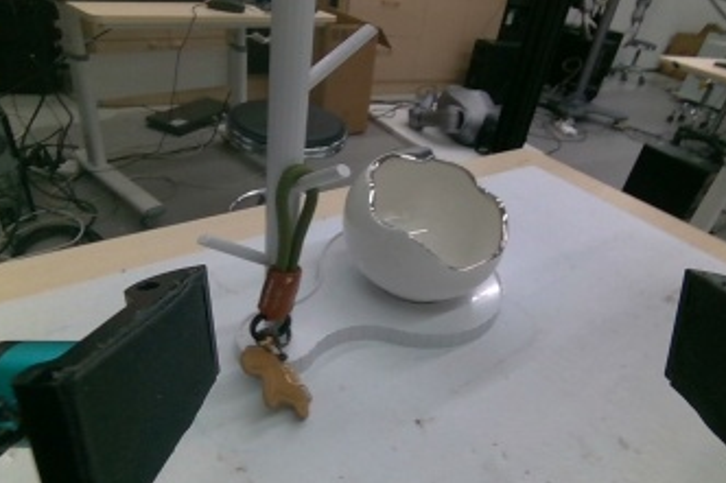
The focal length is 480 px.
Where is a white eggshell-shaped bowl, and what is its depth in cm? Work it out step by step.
Pixel: (423, 221)
Endpoints: (344, 228), (506, 228)
Apparent span = 506 - 344 = 162 px
True span ≈ 13.5 cm
Depth = focal length * true span / apparent span = 480 * 13.5 / 162 = 40.0 cm
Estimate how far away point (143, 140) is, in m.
2.04
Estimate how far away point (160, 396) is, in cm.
6.8
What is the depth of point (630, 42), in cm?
385.9
